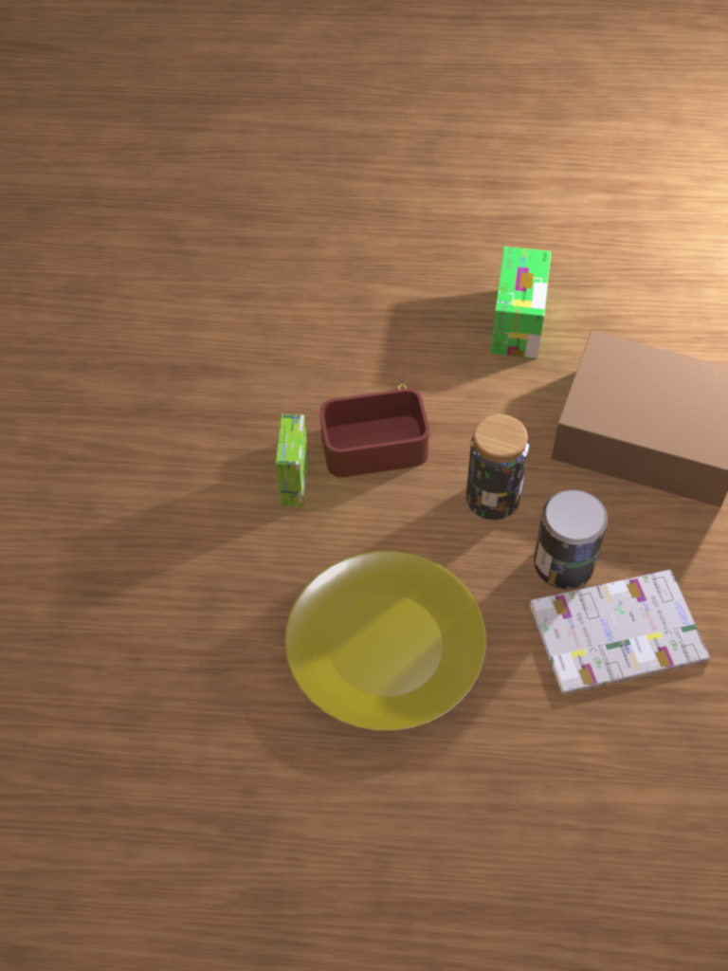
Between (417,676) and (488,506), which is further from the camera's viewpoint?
(488,506)

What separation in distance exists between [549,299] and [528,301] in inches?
5.05

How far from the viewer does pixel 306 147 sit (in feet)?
6.31

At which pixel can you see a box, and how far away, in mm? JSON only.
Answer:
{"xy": [520, 302], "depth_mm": 1614}

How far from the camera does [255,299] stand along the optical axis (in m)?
1.74

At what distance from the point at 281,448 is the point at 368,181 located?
23.28 inches

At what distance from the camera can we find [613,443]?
1.50 meters

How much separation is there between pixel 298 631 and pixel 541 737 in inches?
11.84

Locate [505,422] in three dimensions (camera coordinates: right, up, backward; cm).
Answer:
(16.6, 7.4, -143.9)

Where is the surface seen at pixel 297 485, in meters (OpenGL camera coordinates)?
(-0.082, -0.001, -1.501)

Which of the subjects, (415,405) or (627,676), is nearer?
(627,676)

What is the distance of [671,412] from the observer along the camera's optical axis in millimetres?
1520

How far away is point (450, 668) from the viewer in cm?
140.0

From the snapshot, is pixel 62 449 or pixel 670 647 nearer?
pixel 670 647

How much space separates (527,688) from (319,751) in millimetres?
246

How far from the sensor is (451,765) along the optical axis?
134.4 cm

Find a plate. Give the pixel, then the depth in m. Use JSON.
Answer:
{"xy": [386, 640], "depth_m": 1.428}

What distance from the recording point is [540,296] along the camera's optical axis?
1.62 meters

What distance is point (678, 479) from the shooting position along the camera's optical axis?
151.6 centimetres
